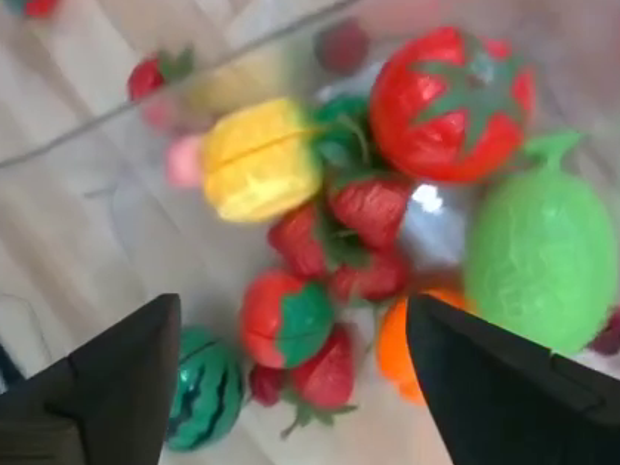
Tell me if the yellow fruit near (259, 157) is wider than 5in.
no
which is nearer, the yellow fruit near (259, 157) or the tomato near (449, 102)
Closer: the tomato
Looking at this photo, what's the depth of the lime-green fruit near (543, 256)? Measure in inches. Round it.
Depth: 6in.
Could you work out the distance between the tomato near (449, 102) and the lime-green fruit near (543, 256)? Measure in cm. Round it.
roughly 6cm
